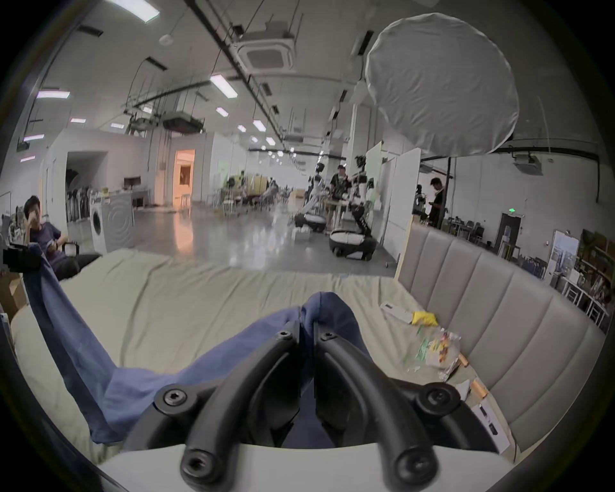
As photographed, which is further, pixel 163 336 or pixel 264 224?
pixel 264 224

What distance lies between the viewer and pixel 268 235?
139.68 inches

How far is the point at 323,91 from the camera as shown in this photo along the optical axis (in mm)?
4843

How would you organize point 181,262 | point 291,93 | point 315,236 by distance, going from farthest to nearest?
point 291,93 → point 315,236 → point 181,262

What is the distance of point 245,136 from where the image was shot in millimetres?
6515

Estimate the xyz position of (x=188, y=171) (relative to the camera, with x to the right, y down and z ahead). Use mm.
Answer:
(-4797, -2990, 5894)

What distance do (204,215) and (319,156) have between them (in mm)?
4825

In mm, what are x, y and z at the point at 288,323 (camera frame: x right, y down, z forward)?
(-12, 46, 102)

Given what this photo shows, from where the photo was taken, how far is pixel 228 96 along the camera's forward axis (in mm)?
3507

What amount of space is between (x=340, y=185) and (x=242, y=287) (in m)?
2.238

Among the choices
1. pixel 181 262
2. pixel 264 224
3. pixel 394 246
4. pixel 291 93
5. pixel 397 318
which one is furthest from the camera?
pixel 291 93

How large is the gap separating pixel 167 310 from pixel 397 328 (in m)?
0.862

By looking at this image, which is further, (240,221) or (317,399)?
(240,221)

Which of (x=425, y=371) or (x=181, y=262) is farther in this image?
(x=181, y=262)

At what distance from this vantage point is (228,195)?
5714 mm

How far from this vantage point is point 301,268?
220.4cm

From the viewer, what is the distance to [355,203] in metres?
2.459

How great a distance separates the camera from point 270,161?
6.704m

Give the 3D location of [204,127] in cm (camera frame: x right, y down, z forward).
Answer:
(-428.4, -492.6, 568.1)

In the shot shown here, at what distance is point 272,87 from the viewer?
4.899 meters

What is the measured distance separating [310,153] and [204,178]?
4.289 metres

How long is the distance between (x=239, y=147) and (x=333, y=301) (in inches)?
324.18

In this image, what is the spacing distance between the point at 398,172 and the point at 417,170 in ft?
2.435
